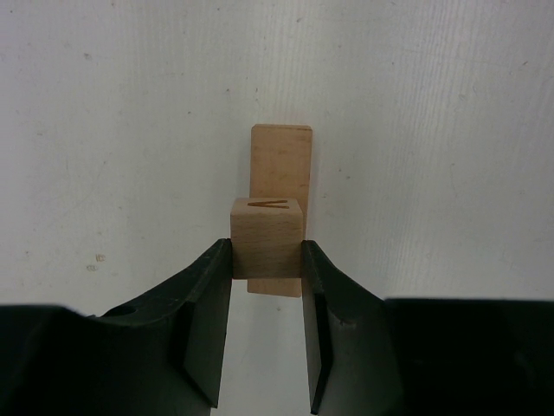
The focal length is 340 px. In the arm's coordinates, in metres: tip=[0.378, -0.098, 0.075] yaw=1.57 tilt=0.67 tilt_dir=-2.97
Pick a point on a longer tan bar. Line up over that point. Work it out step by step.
Longer tan bar: pixel (281, 159)
Where the gripper would land: (264, 266)
Gap right in the picture ~ 0.004 m
Gap up in the picture ~ 0.045 m
Picture right, in the arm's axes = (cos(yaw), sin(yaw)) = (cos(1.57), sin(1.57)) = (0.001, 1.000)
Picture up, in the arm's axes = (-sin(yaw), cos(yaw)) = (-1.000, 0.001)
Move = gap right * picture right + gap up * picture up = 0.004 * (0.001, 1.000) + 0.045 * (-1.000, 0.001) = (-0.045, 0.004) m
Goal = tip + move = (0.378, -0.098) + (-0.045, 0.004) = (0.333, -0.094) m
Distance to move = sqrt((-0.045)**2 + 0.004**2) = 0.045 m
Lined up already (within 0.02 m)? 0.045 >= 0.02, so no
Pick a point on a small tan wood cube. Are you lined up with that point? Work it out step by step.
Small tan wood cube: pixel (267, 235)
Where the gripper would land: (264, 266)
Gap right in the picture ~ 0.001 m
Gap up in the picture ~ 0.014 m
Picture right, in the arm's axes = (cos(yaw), sin(yaw)) = (cos(1.57), sin(1.57)) = (0.001, 1.000)
Picture up, in the arm's axes = (-sin(yaw), cos(yaw)) = (-1.000, 0.001)
Move = gap right * picture right + gap up * picture up = 0.001 * (0.001, 1.000) + 0.014 * (-1.000, 0.001) = (-0.014, 0.001) m
Goal = tip + move = (0.378, -0.098) + (-0.014, 0.001) = (0.364, -0.097) m
Distance to move = sqrt((-0.014)**2 + 0.001**2) = 0.014 m
Lined up (within 0.02 m)? 0.014 < 0.02, so yes
